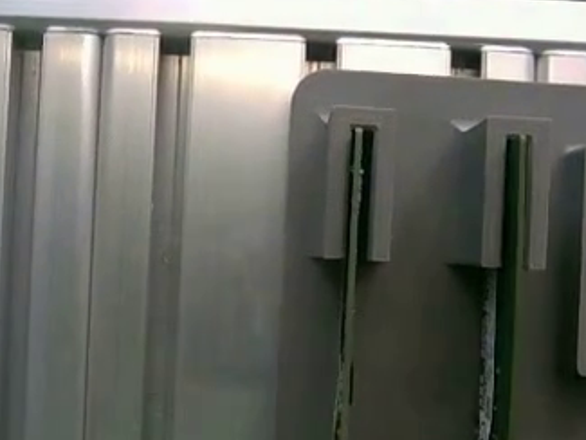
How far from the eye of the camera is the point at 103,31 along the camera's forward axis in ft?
0.636

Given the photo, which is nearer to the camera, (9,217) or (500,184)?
(500,184)

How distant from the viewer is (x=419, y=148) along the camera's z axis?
18.6cm

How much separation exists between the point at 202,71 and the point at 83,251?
0.057 metres

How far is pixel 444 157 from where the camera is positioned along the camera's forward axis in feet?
0.609

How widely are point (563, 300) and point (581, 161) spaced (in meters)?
0.036

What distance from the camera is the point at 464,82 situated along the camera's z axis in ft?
0.616

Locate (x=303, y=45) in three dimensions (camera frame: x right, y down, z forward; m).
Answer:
(0.003, -0.047, 0.193)

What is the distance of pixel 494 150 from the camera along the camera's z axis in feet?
0.537

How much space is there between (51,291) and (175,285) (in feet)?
0.107

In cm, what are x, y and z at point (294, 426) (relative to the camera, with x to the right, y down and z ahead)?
(0.1, 5.4, 18.4)

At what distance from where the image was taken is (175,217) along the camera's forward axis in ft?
0.626

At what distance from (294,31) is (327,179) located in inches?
2.00

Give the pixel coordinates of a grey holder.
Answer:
[421,381]

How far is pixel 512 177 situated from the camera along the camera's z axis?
0.160 metres

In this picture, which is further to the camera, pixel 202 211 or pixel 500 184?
pixel 202 211

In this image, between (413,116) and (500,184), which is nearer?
(500,184)

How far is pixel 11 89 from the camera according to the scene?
190 mm
